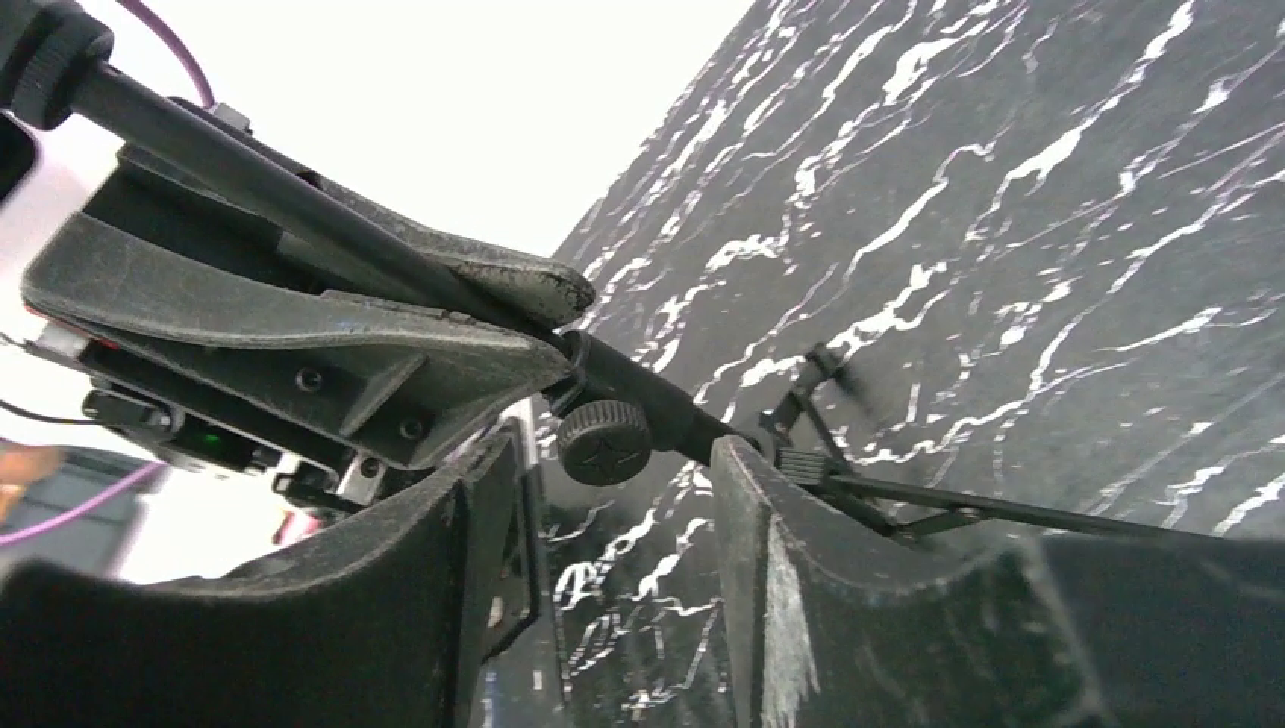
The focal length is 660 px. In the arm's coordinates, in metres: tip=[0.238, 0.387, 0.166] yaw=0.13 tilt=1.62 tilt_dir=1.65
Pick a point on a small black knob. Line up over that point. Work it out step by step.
Small black knob: pixel (603, 436)
Going straight down, the gripper lands at: (609, 448)
Offset right in the picture ~ 0.003 m
Offset up in the picture ~ 0.000 m
Picture right, in the arm's axes = (cos(yaw), sin(yaw)) = (cos(0.13), sin(0.13)) = (0.992, 0.130)
Picture up, in the arm's axes = (-sin(yaw), cos(yaw)) = (-0.130, 0.992)
Move = offset right * picture right + offset up * picture up = 0.003 * (0.992, 0.130) + 0.000 * (-0.130, 0.992) = (0.003, 0.000) m
Goal = tip + move = (0.238, 0.387) + (0.003, 0.000) = (0.241, 0.387) m
Length of the move = sqrt(0.003**2 + 0.000**2) = 0.003 m
Lined up before moving (within 0.02 m)? 0.003 < 0.02, so yes
